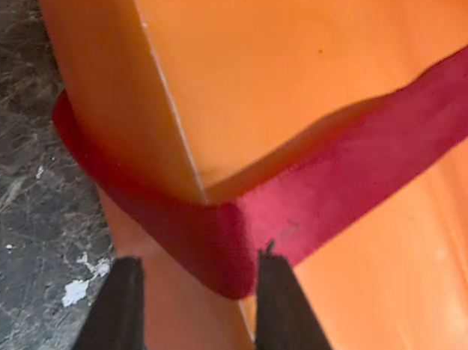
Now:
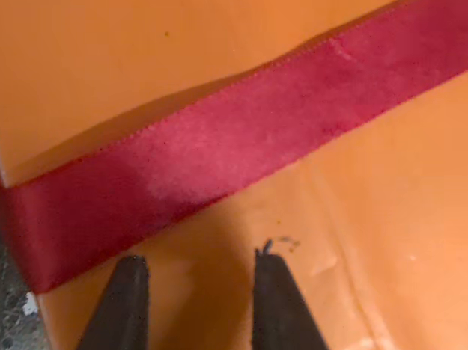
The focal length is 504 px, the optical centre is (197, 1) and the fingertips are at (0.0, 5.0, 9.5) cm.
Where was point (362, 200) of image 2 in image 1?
[462, 203]
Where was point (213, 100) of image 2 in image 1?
[373, 118]
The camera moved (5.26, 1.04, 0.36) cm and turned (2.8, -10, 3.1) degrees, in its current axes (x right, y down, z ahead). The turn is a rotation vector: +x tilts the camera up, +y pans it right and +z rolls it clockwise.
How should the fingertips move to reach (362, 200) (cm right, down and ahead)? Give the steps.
Same point in image 1: (462, 203)
Lens distortion: small
Corrected for the turn = (462, 203) rotated by (-2.8, 10, -3.1) degrees = (608, 240)
Disparity in x = 608 − 362 = 246 px
Pixels from centre = 608 − 197 = 411 px
Depth = (focal length × move right − pixels from centre × move ahead) ÷ disparity = (504 × 5.26 − 411 × 0.36) ÷ 246 = (2651.04 − 147.96) ÷ 246 = 2503.08 ÷ 246 = 10.2 cm
Right of the camera ≈ 3.3 cm
Down from the camera ≈ 3.8 cm
Offset = (right, down, depth) − fingertips = (3.3, 3.8, 10.2) − (0.0, 5.0, 9.5) = (3.3, -1.2, 0.7) cm
If I closed now, would that point be between the fingertips? maybe
